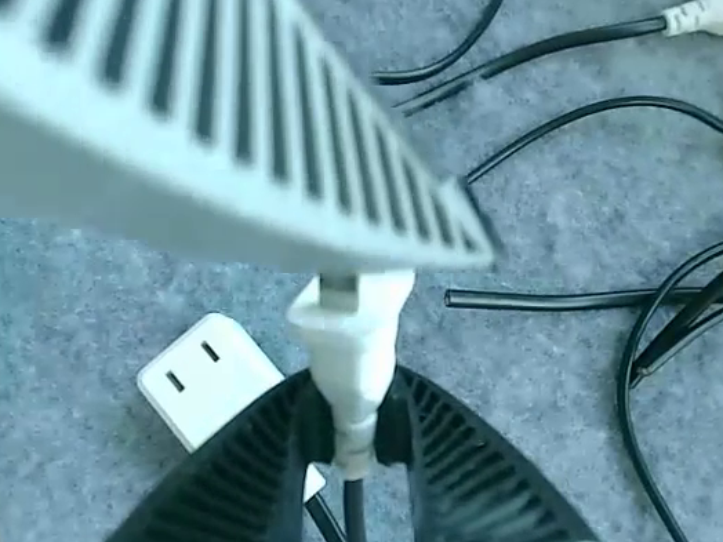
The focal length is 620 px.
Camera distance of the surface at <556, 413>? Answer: 7 inches
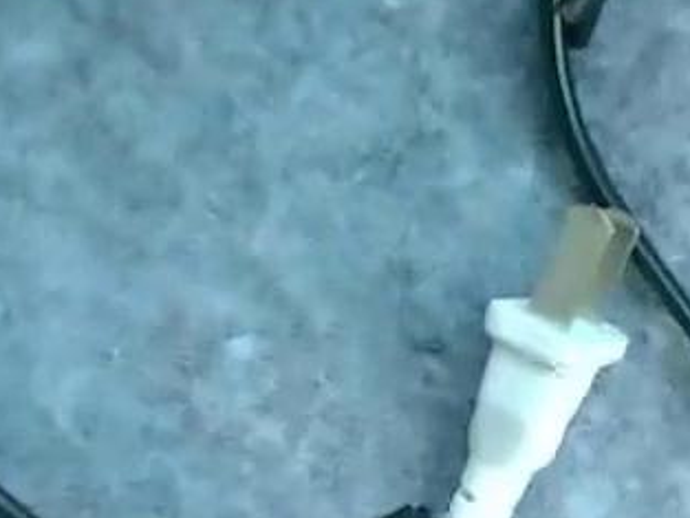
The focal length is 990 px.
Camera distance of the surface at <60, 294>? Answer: 6 inches
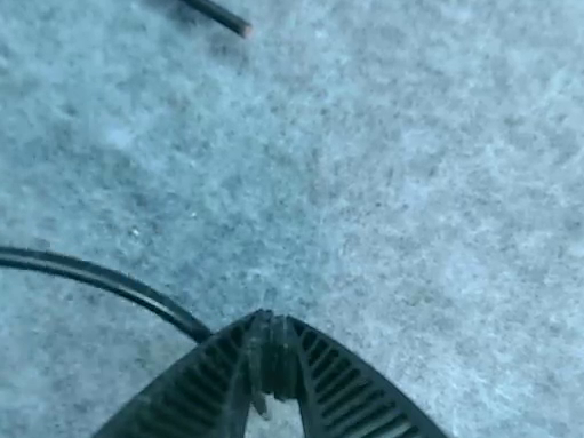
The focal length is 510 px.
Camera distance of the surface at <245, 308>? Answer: 5 inches
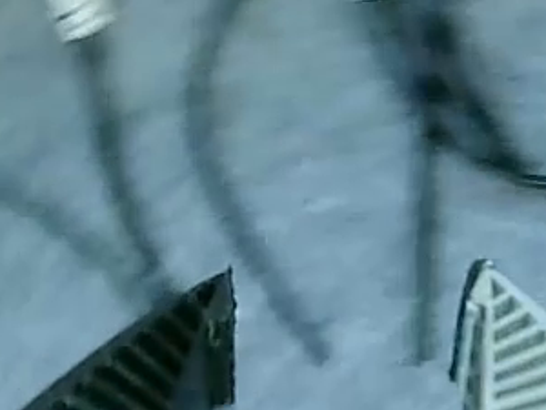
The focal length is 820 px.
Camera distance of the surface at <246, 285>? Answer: 10 inches
